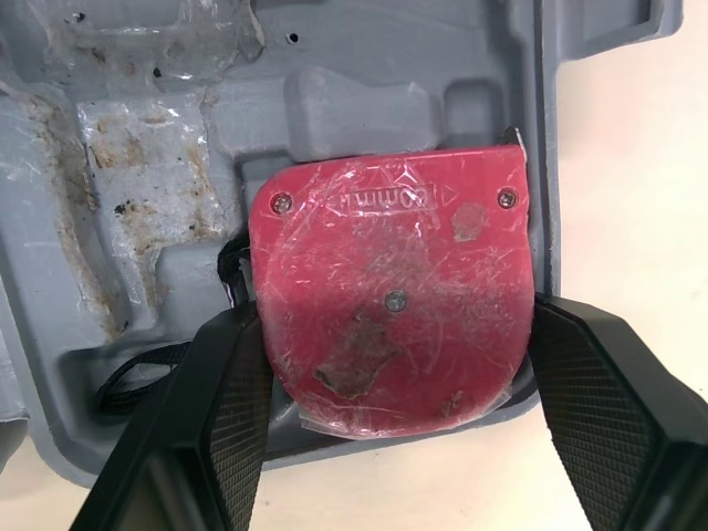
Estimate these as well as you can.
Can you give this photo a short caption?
Gripper around a red tape measure
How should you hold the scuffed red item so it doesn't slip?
Grip it firmly by its opposite sides
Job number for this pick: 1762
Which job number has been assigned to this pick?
1762
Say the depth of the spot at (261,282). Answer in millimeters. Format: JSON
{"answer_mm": 83}
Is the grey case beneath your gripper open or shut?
The grey case is open, with its moulded interior showing.
